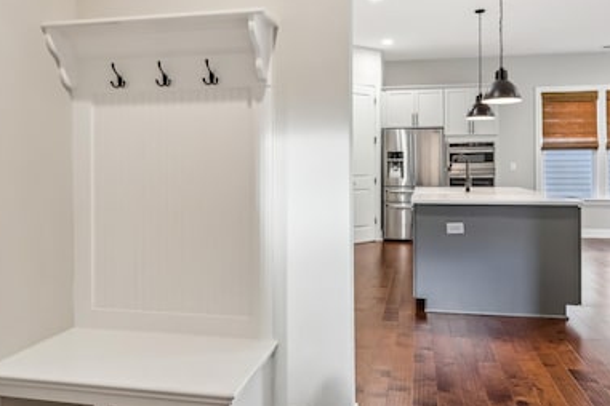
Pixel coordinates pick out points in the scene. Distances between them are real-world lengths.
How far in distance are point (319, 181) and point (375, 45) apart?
5160 millimetres

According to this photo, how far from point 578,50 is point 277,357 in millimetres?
6942

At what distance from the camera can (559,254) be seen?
11.9ft

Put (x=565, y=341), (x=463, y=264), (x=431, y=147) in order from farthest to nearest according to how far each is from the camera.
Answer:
1. (x=431, y=147)
2. (x=463, y=264)
3. (x=565, y=341)

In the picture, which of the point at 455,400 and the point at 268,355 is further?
the point at 455,400

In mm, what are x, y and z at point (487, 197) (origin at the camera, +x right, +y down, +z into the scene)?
(1492, -51, 3845)

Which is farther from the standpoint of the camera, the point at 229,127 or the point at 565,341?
the point at 565,341

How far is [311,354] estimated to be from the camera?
6.65 ft

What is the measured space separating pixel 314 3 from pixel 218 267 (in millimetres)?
1151

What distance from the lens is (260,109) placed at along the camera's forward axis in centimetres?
195

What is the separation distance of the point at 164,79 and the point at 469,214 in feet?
8.84

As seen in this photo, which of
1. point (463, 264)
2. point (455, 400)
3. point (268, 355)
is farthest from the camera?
point (463, 264)

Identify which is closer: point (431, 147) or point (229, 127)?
point (229, 127)

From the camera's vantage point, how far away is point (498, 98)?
4175mm

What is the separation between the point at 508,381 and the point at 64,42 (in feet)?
8.91

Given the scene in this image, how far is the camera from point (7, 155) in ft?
6.01

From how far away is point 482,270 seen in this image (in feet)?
12.5

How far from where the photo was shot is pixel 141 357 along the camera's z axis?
74.2 inches

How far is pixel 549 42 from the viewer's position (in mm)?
6323

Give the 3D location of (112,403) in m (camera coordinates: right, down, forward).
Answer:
(-0.62, 0.65, 1.68)

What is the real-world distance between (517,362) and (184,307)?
1995 mm

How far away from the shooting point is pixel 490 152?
23.3ft

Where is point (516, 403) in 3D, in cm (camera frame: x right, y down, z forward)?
(104, 97, 237)
